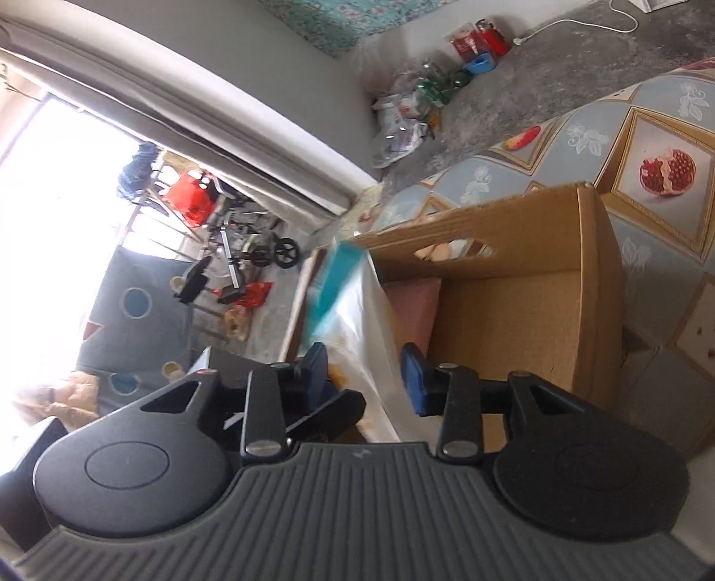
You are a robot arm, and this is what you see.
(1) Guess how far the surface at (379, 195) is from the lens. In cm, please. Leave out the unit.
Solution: 156.6
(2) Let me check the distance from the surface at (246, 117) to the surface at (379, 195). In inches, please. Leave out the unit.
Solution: 28.5
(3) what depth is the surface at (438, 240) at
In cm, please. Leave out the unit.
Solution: 31.6
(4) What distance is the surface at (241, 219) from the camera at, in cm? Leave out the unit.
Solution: 184.0
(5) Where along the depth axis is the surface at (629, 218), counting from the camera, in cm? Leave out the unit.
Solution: 23.9
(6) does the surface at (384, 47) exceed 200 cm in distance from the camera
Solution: No.
